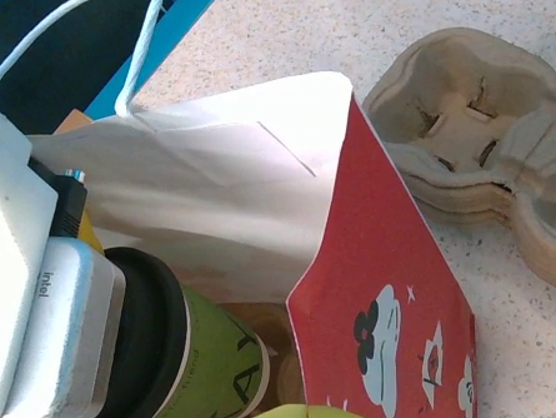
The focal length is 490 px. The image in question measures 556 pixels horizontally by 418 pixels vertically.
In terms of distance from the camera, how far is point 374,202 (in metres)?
0.131

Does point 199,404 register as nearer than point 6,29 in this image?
Yes

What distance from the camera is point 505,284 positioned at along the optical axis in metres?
0.325

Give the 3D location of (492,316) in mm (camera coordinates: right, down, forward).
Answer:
(146, 72, 320)

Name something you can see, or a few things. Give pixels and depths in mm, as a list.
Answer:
- paper bag (392, 304): 141 mm

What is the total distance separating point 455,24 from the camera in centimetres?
43.6

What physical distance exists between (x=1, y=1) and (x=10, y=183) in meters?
0.542

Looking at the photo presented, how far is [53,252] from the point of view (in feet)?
0.367

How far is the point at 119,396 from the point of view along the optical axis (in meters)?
0.194

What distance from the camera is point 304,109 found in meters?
0.138

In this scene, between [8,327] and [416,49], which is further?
[416,49]

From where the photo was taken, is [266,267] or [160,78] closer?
[266,267]

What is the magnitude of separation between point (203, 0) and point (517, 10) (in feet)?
1.254

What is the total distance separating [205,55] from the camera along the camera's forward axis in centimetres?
57.2

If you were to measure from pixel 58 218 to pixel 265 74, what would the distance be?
425 mm

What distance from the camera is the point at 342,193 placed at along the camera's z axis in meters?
0.114

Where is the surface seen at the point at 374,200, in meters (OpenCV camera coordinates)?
(0.026, -0.002, 0.131)

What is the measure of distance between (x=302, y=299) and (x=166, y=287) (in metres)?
0.130
